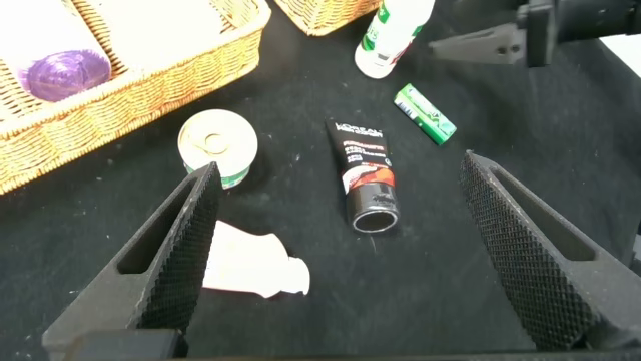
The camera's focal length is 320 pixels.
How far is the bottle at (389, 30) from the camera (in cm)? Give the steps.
Physical size ≈ 4.9 cm
Edge pixels: (372, 19), (409, 43)
Size in pixels = √((409 − 372)² + (43 − 19)²) = 44 px
Distance = focal length × physical size / size in pixels = 320 × 4.9 / 44 = 35.6 cm
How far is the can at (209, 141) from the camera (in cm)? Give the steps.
Physical size ≈ 6.4 cm
Edge pixels: (182, 130), (252, 160)
Size in pixels = √((252 − 182)² + (160 − 130)²) = 76 px
Distance = focal length × physical size / size in pixels = 320 × 6.4 / 76 = 26.9 cm
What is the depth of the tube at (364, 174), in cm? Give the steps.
Physical size ≈ 4.8 cm
Edge pixels: (343, 179), (391, 168)
Size in pixels = √((391 − 343)² + (179 − 168)²) = 49 px
Distance = focal length × physical size / size in pixels = 320 × 4.8 / 49 = 31.3 cm
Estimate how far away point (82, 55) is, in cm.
25.4
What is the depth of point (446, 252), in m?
0.337
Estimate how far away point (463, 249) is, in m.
0.344
